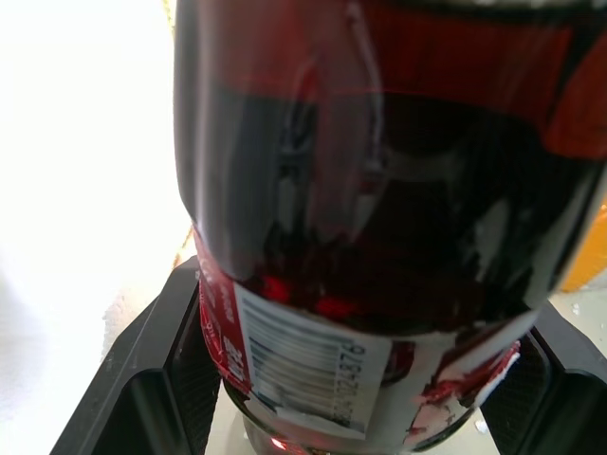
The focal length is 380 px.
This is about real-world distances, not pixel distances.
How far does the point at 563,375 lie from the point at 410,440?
0.087 feet

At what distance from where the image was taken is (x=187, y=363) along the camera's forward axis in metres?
0.064

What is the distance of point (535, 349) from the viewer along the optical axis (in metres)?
0.061

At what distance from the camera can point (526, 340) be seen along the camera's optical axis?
0.206 ft

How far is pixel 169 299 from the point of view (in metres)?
0.069

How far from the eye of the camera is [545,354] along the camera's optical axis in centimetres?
6.1

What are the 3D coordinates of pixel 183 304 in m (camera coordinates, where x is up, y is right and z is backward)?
(-0.014, -0.022, -0.068)

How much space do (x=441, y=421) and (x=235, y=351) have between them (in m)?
0.036

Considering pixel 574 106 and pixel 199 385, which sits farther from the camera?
pixel 199 385

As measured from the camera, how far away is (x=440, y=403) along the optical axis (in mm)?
58

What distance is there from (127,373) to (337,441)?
1.39 inches

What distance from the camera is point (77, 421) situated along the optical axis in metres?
0.054

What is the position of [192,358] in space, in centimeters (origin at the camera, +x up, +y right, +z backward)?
(-2.3, -2.0, -6.5)

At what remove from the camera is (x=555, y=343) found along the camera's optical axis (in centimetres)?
6.2

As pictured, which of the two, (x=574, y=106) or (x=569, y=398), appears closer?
(x=574, y=106)

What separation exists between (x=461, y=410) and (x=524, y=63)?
0.053 metres

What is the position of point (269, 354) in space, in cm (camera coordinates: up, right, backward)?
(-1.8, -0.5, -5.5)

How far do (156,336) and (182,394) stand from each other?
0.011m

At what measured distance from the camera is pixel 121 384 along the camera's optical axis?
0.186ft
